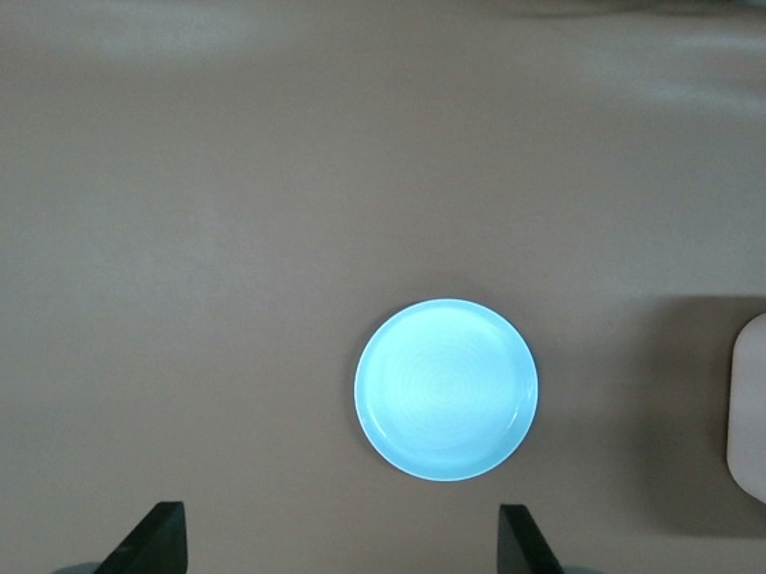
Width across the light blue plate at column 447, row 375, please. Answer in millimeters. 186mm
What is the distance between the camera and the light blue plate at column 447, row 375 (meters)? 0.551m
